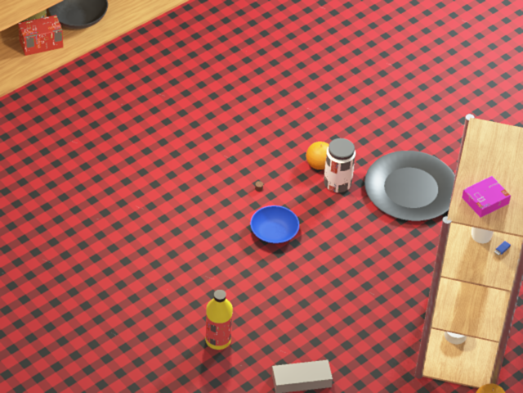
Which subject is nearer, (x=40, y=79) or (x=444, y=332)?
(x=444, y=332)

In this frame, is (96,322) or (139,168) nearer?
(96,322)

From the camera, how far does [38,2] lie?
4959mm

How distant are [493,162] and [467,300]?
0.407 metres

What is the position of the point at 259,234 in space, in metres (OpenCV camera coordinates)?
(-0.005, 0.101, 4.750)

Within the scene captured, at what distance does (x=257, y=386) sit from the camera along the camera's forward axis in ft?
14.550

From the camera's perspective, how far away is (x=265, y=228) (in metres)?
4.774

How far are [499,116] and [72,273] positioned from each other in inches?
52.18

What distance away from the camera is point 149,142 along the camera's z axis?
4970 millimetres

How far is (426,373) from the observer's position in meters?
4.475

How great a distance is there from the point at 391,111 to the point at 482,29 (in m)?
0.460

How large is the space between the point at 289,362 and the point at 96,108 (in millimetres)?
1022

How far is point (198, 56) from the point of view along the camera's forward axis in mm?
5205

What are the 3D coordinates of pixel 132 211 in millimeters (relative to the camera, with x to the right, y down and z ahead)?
(-347, 41, 4798)

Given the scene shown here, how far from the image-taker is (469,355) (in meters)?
4.518

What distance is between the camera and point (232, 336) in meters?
4.536

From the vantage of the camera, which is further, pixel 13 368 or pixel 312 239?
pixel 312 239
